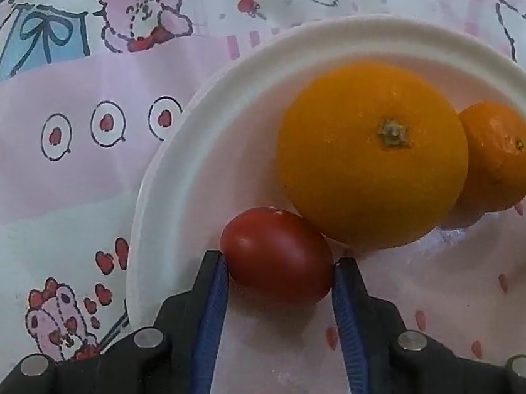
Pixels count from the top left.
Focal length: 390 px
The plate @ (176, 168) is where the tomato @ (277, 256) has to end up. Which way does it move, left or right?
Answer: Left.
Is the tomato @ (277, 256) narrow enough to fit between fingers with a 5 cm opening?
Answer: Yes.
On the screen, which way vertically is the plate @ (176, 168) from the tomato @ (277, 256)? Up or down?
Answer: Up.
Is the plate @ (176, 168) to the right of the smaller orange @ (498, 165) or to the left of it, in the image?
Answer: Left.
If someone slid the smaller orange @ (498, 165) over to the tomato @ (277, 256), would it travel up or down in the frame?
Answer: Down.
